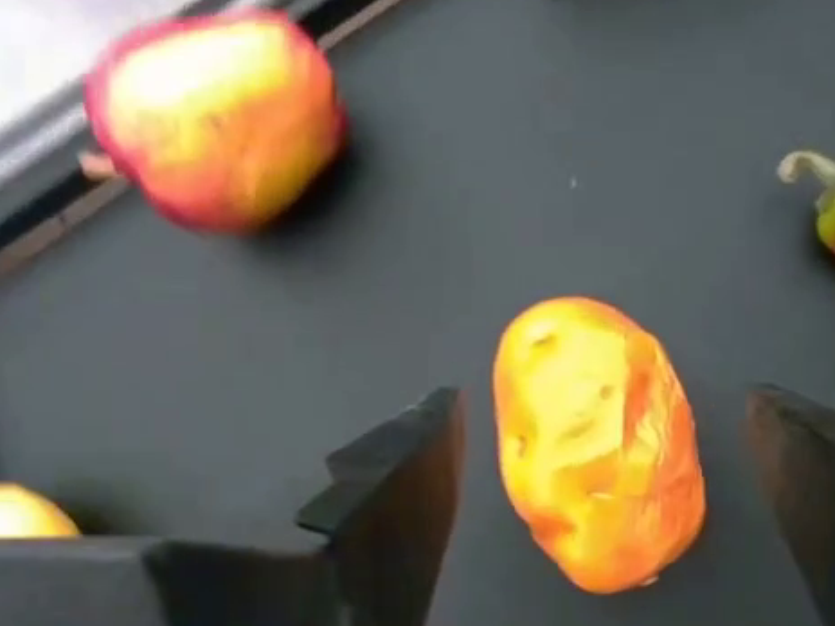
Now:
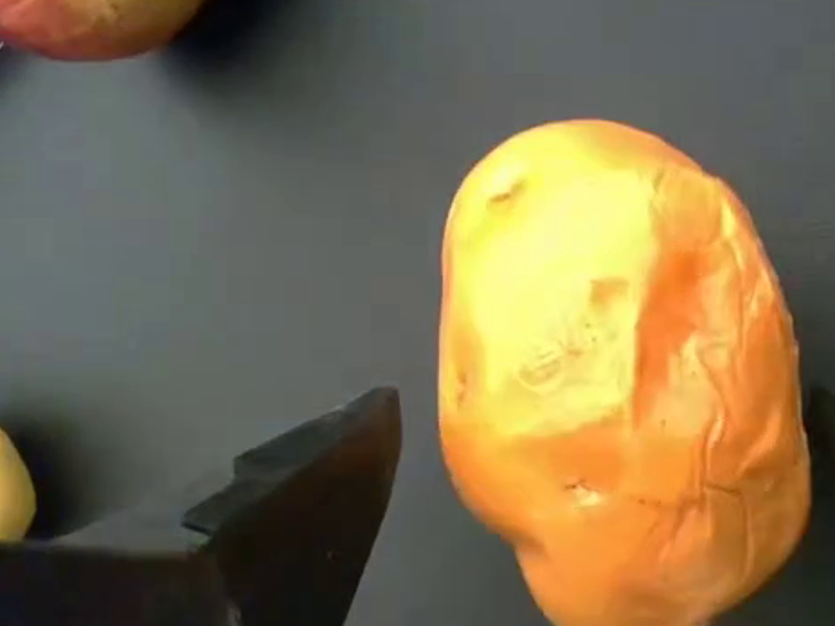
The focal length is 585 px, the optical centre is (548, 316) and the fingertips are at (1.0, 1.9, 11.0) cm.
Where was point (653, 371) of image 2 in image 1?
[630, 430]
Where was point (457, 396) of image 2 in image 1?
[518, 450]
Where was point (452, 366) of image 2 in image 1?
[511, 435]
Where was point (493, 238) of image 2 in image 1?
[540, 363]
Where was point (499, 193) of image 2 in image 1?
[538, 339]
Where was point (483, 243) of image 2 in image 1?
[533, 366]
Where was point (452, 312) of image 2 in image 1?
[512, 404]
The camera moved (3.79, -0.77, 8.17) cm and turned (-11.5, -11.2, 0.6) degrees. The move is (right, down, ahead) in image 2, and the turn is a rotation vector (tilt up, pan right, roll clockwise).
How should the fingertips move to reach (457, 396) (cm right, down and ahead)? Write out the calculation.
In image 1: (518, 450)
Lens distortion: small
With the camera's turn undone = (518, 450) rotated by (11.5, 11.2, -0.6) degrees = (633, 330)
Disparity in x = 633 - 457 = 176 px
Pixels from centre = 633 - 548 = 85 px
Depth = (focal length * move right - pixels from centre * move ahead) / disparity = (585 * 3.79 - 85 * 8.17) / 176 = (2217.15 - 694.45) / 176 = 1522.7 / 176 = 8.7 cm
Right of the camera = (x - centre x) * depth / focal length = (457 - 548) * 8.7 / 585 = -1.4 cm
Down from the camera = (y - centre y) * depth / focal length = (396 - 316) * 8.7 / 585 = 1.2 cm
Offset = (right, down, depth) - fingertips = (-1.4, 1.2, 8.7) - (1.0, 1.9, 11.0) = (-2.4, -0.7, -2.3) cm
Between the fingers? maybe
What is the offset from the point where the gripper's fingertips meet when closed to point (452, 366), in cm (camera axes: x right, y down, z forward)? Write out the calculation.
In image 1: (511, 435)
Lens distortion: small
With the camera's turn undone = (511, 435) rotated by (11.5, 11.2, -0.6) degrees = (626, 316)
Disparity in x = 626 - 452 = 174 px
Pixels from centre = 626 - 548 = 78 px
Depth = (focal length * move right - pixels from centre * move ahead) / disparity = (585 * 3.79 - 78 * 8.17) / 174 = (2217.15 - 637.26) / 174 = 1579.89 / 174 = 9.1 cm
Right of the camera = (x - centre x) * depth / focal length = (452 - 548) * 9.1 / 585 = -1.5 cm
Down from the camera = (y - centre y) * depth / focal length = (366 - 316) * 9.1 / 585 = 0.8 cm
Offset = (right, down, depth) - fingertips = (-1.5, 0.8, 9.1) - (1.0, 1.9, 11.0) = (-2.5, -1.1, -1.9) cm
Between the fingers? maybe
